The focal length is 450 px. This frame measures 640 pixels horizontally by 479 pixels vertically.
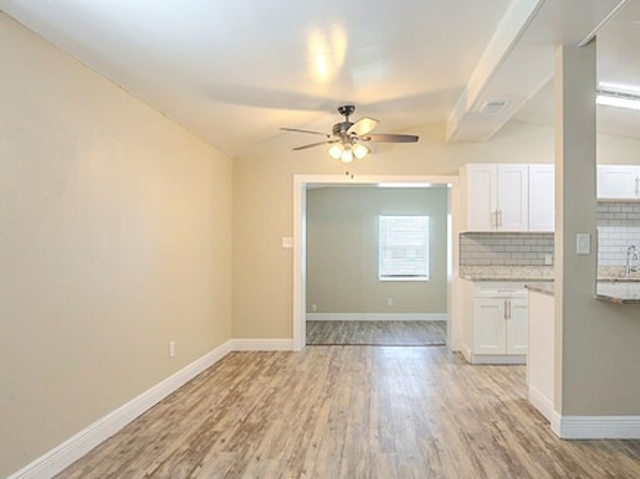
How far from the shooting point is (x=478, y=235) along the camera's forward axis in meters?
5.27

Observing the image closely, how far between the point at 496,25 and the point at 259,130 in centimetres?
260

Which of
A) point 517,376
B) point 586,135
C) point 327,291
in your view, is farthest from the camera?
point 327,291

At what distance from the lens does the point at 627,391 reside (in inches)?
106

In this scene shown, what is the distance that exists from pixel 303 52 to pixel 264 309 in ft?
11.0

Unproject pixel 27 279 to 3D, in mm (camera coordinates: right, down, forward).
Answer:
(-1464, 209, 2489)

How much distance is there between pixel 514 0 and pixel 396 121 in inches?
99.9

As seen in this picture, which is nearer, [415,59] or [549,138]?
[415,59]

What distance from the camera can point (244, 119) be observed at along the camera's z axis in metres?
4.39

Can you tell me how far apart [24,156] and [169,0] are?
1.07m

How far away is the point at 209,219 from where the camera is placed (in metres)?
5.02

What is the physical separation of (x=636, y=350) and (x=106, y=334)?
3.49m

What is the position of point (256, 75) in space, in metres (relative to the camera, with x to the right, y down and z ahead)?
(-0.45, -1.20, 3.43)

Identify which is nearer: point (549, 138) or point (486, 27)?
point (486, 27)

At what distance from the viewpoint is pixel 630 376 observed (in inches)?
106

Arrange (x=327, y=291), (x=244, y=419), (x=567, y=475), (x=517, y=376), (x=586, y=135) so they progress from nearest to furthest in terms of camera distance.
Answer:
(x=567, y=475) < (x=586, y=135) < (x=244, y=419) < (x=517, y=376) < (x=327, y=291)

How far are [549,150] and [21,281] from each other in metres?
5.19

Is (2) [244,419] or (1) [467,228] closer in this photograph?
(2) [244,419]

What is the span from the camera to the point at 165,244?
4015mm

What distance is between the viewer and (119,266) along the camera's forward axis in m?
3.33

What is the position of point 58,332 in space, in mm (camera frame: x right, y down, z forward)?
(-1435, 523, 2698)

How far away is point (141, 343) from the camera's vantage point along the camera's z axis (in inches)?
142

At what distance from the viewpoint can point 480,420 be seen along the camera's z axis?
310 cm
